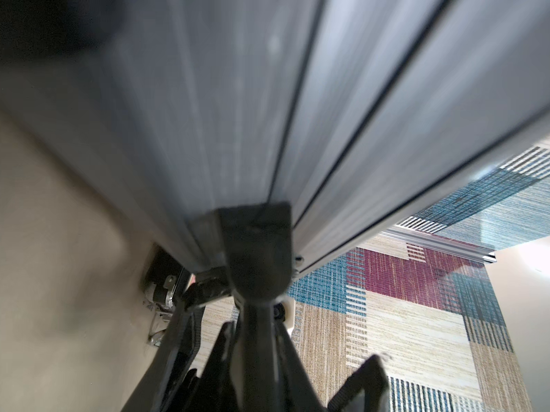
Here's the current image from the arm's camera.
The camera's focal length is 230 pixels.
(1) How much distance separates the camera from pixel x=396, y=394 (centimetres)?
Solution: 62.8 centimetres.
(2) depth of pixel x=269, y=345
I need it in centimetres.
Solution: 6.3 centimetres.
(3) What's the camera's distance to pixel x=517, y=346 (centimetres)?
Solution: 72.8 centimetres.
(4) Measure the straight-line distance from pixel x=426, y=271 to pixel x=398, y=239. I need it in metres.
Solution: 0.118 metres.
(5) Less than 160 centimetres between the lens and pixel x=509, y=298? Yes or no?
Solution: Yes.
